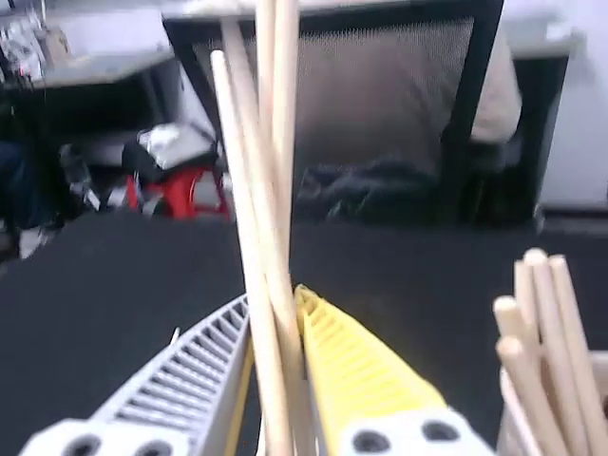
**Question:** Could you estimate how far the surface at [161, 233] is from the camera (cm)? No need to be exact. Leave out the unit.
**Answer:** 51

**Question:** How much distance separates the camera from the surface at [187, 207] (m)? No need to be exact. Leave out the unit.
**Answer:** 1.34

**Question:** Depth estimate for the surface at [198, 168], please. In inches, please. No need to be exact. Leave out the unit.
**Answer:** 51

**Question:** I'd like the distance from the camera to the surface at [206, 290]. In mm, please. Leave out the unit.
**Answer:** 416

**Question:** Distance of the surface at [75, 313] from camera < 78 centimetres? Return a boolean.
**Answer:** True

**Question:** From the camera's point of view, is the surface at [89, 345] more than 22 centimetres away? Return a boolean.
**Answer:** True

